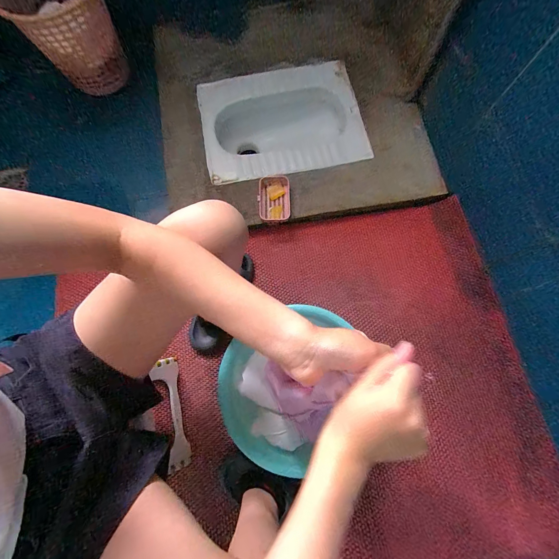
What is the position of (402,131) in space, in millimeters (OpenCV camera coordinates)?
(345, -415, 785)

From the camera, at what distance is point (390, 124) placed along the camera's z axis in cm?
83.0

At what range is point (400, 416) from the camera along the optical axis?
230 millimetres

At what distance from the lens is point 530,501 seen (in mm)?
591

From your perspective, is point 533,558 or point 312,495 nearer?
point 312,495

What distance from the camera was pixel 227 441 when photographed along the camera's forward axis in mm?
651

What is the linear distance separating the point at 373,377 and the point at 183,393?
0.59 meters

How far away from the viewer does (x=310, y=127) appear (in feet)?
3.01

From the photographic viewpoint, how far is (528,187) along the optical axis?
0.69 meters

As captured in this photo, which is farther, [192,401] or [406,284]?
[406,284]

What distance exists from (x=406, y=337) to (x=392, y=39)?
845mm

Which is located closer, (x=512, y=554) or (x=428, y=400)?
(x=512, y=554)

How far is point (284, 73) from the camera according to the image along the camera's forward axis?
905mm

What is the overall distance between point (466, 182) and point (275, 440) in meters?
0.81

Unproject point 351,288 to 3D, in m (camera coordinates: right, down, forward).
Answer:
(0.208, 0.027, 0.805)

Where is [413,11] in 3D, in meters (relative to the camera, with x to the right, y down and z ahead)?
(0.362, -0.725, 0.757)

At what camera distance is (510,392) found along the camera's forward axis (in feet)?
2.26

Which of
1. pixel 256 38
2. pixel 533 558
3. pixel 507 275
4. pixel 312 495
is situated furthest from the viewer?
pixel 256 38

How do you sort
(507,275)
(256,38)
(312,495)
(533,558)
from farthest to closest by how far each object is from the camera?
(256,38) → (507,275) → (533,558) → (312,495)

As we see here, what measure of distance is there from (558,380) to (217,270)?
0.82 metres

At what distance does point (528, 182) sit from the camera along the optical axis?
687mm

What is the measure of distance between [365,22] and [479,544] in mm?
1367

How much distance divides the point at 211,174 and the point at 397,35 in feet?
2.13
